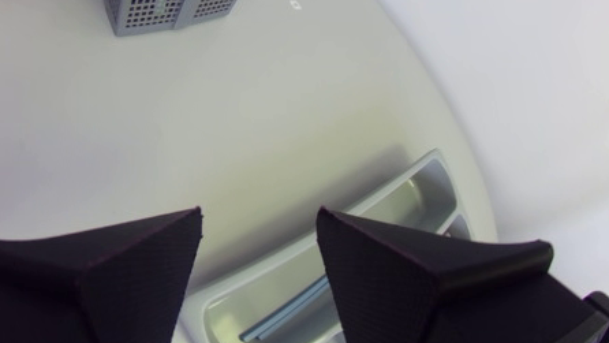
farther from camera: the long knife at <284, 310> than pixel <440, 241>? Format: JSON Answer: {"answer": true}
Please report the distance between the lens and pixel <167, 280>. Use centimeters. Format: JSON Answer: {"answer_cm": 7.6}
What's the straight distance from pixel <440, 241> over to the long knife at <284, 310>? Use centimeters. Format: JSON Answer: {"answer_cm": 22.8}
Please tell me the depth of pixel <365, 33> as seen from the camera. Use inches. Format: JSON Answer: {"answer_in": 19.4}
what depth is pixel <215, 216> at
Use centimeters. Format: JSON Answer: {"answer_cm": 25.8}
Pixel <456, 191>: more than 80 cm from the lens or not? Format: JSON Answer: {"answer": false}
